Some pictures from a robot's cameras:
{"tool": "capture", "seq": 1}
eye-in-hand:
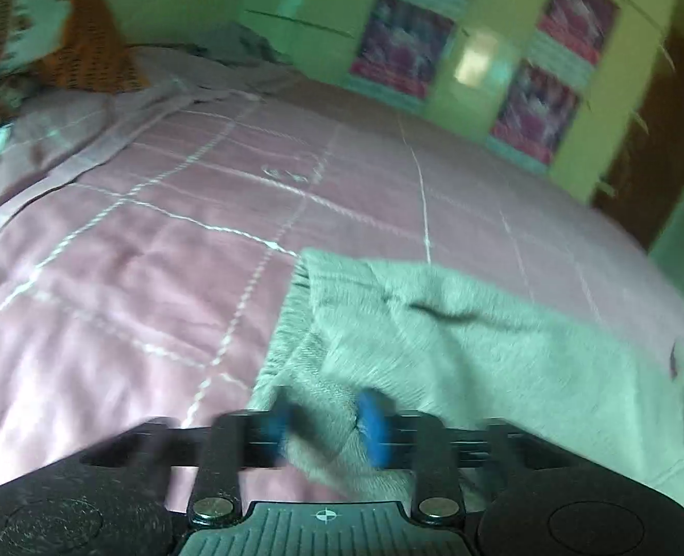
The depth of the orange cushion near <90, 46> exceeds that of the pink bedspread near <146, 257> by 12.2 centimetres.
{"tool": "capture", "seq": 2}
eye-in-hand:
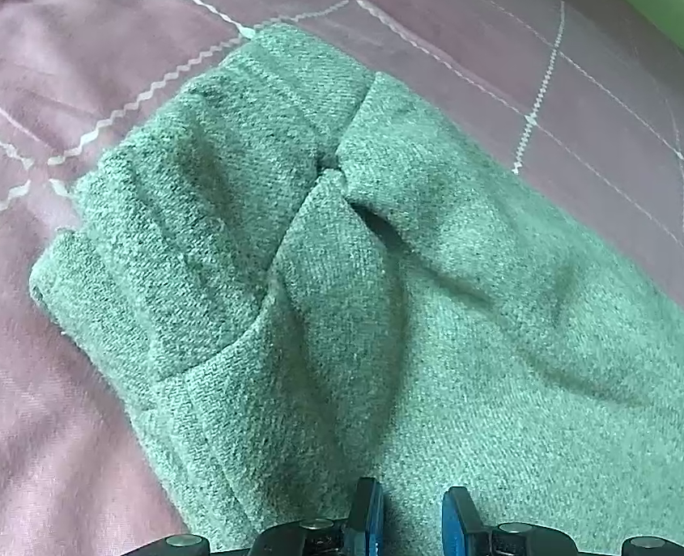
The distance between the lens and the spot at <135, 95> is 20.9 centimetres.
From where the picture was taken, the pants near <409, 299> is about 17.4 centimetres away.
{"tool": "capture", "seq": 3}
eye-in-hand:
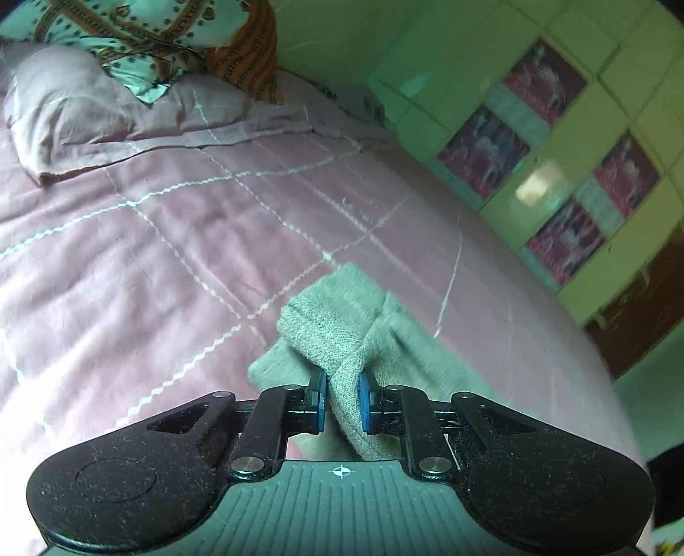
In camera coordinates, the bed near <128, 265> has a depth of 17.9 centimetres.
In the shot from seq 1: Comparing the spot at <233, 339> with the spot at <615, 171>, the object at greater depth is the spot at <615, 171>.
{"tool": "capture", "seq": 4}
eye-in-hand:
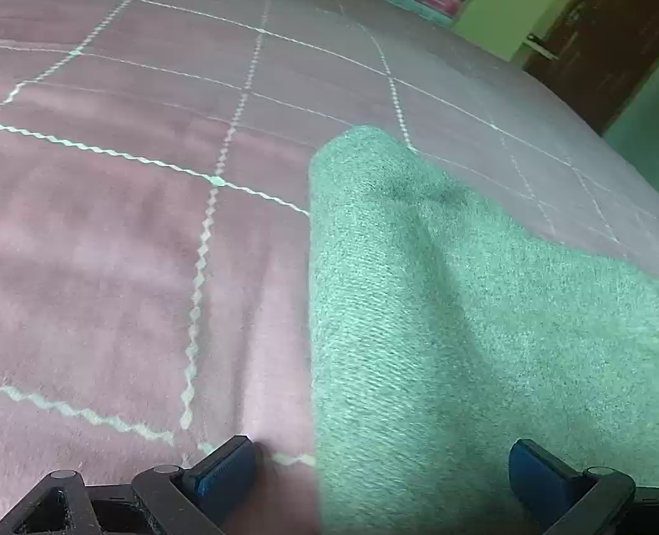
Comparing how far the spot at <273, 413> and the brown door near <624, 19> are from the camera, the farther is the brown door near <624, 19>.
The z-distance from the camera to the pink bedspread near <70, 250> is 18.4 centimetres.
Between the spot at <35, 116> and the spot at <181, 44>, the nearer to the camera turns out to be the spot at <35, 116>.
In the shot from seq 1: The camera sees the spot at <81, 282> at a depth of 21.5 centimetres.
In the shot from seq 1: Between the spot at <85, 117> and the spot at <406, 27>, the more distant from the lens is the spot at <406, 27>.
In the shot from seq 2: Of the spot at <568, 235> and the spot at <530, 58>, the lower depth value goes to the spot at <568, 235>.
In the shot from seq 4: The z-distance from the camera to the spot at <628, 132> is 258.1 centimetres.
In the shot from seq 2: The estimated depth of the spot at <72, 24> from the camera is 22.3 centimetres.
